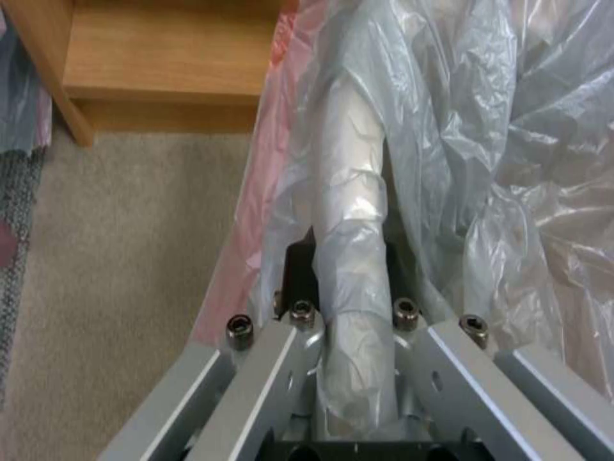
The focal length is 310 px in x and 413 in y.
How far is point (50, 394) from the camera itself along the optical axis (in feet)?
0.848

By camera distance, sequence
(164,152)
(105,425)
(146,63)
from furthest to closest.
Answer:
(164,152) → (146,63) → (105,425)

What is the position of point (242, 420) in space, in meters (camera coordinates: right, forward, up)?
(-0.013, 0.065, -0.030)

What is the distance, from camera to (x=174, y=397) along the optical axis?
2.82 inches

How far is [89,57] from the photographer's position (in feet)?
0.927

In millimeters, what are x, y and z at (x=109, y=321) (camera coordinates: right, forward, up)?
(-180, 281, -62)

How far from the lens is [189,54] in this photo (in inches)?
12.15

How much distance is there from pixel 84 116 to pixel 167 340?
18.6 centimetres

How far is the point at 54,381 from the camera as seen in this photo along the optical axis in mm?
262

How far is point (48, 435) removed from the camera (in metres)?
0.251

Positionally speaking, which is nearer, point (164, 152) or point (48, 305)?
point (48, 305)

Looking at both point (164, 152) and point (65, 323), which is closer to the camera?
point (65, 323)

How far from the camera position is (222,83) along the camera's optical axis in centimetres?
30.8

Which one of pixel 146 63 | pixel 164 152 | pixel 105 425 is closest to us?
pixel 105 425

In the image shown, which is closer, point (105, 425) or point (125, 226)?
point (105, 425)

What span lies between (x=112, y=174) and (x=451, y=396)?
342 millimetres

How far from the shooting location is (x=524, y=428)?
0.061 metres

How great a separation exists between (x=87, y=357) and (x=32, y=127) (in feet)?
0.522

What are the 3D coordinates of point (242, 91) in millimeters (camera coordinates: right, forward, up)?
(-64, 311, 103)

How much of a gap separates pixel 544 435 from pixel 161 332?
29.4cm

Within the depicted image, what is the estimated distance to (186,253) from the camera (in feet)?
1.024

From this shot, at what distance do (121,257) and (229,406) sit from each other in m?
0.280

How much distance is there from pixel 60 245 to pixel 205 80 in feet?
0.585
